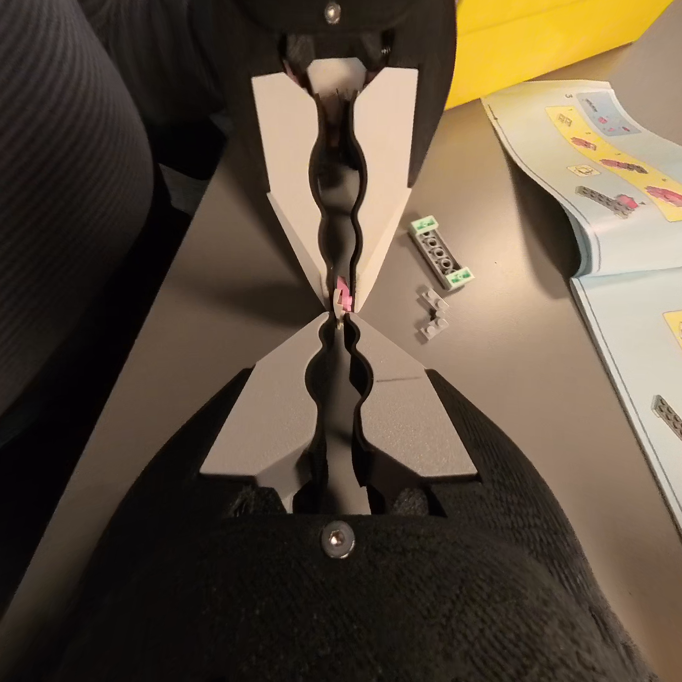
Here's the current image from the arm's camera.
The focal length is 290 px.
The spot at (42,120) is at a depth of 13.5cm.
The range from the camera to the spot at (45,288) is 15.5cm.
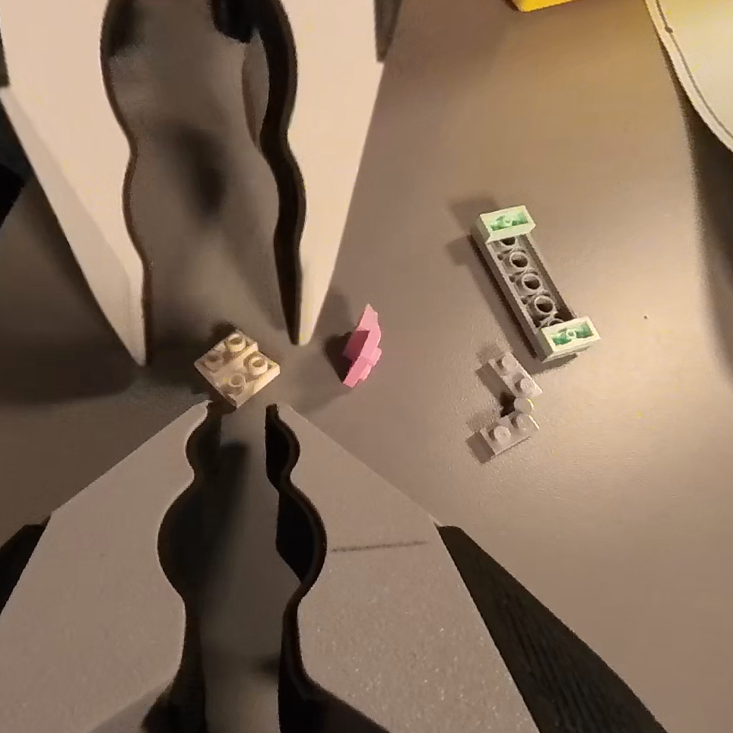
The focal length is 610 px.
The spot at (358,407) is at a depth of 17.1cm.
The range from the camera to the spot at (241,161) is 20.0cm.
